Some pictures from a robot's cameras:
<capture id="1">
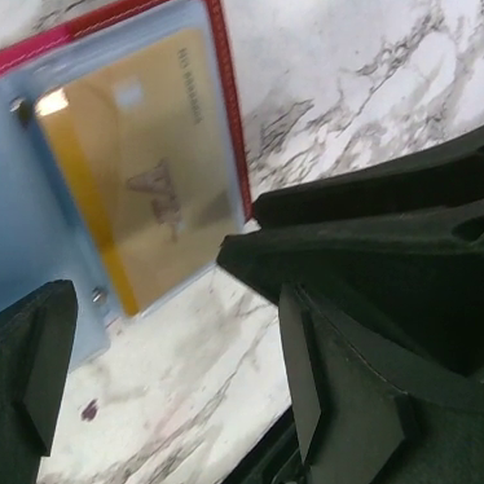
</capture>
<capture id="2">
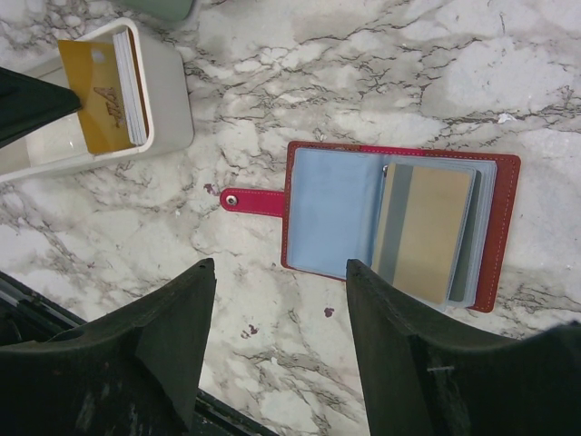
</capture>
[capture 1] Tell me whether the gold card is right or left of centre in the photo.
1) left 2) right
1
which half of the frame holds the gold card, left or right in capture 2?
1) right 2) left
2
